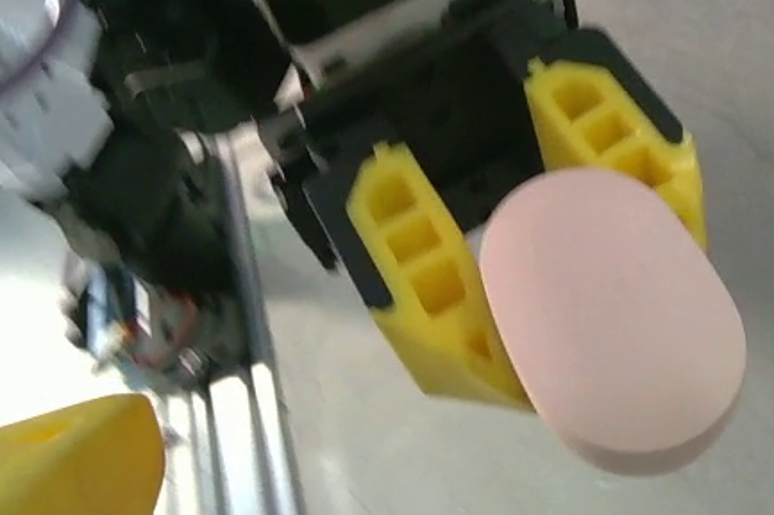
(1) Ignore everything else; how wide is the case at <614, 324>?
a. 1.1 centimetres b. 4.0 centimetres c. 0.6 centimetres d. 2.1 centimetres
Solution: b. 4.0 centimetres
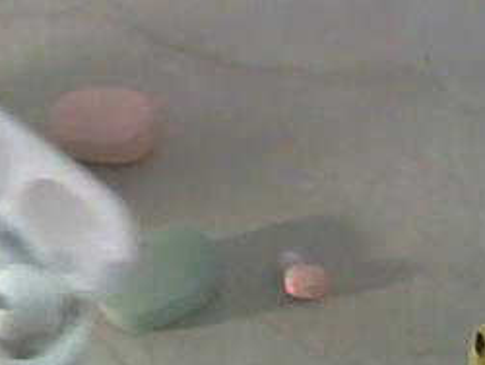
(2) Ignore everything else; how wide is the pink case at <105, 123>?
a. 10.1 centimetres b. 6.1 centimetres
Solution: b. 6.1 centimetres
